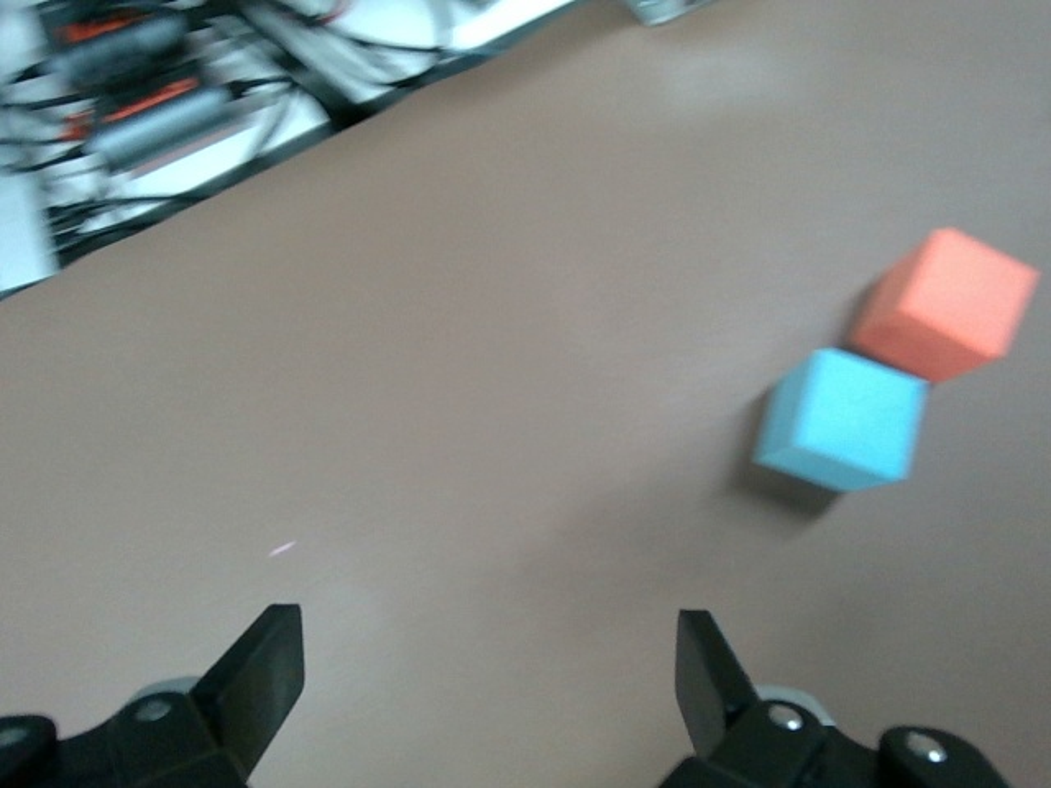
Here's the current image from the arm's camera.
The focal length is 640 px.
camera-to-light blue block at <841, 426> distance: 13.7 inches
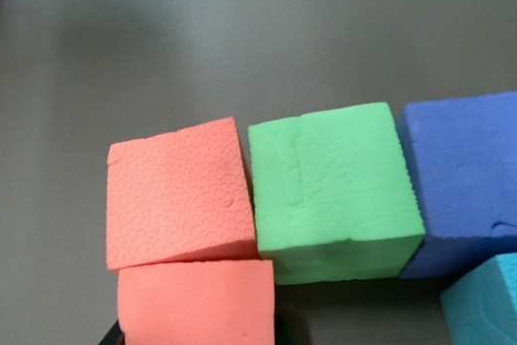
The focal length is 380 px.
camera-to-just-placed orange foam cube at <178, 195> distance: 6.1 inches
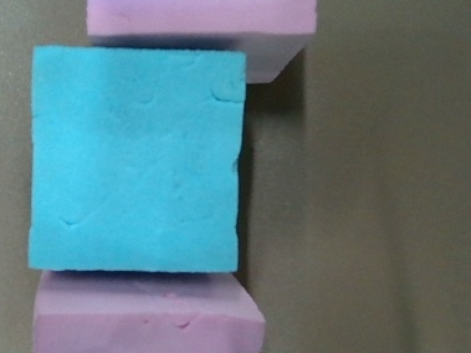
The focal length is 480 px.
camera-to-light blue block distance: 5.2 inches
